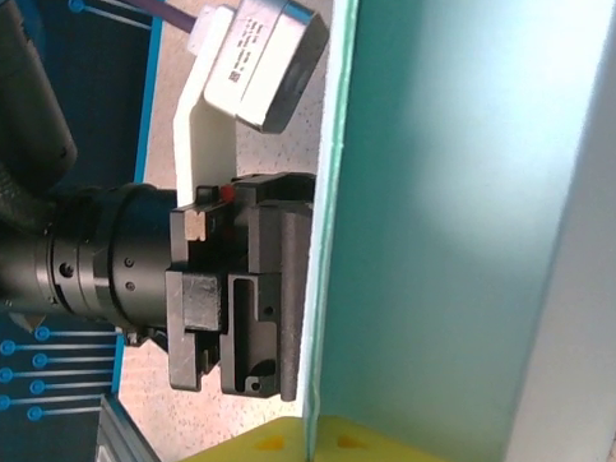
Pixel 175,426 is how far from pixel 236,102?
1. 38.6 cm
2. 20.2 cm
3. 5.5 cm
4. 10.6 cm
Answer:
1.
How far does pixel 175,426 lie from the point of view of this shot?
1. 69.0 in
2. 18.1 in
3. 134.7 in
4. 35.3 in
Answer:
2.
